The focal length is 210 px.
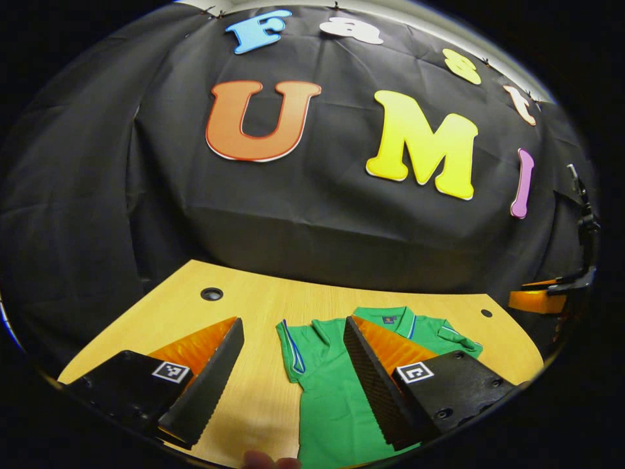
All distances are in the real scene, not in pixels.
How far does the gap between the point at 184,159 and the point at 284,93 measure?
1.097 feet

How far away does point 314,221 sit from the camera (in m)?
0.501

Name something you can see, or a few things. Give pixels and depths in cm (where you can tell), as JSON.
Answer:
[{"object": "green polo shirt", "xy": [331, 397]}, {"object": "wooden table", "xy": [247, 306], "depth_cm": 38.5}]

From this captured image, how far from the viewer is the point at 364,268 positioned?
1.747 feet

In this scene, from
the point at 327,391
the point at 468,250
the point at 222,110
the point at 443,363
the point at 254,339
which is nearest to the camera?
the point at 443,363

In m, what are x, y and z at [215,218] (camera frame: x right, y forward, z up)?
(-0.249, 0.496, 0.048)

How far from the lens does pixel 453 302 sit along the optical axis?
1.615 feet

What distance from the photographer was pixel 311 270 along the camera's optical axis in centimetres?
53.7

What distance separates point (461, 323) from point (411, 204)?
37.9 cm

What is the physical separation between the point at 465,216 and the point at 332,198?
15.77 inches

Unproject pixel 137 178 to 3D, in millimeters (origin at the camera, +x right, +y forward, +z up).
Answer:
(-497, 421, 190)

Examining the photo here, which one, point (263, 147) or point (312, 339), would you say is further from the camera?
point (263, 147)

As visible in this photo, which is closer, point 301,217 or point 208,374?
point 208,374

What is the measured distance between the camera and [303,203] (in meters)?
0.493

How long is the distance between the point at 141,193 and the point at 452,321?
0.933m

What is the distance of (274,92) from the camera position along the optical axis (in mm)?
428

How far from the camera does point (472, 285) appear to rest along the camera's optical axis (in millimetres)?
549

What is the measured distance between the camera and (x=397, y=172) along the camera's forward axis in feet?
1.538
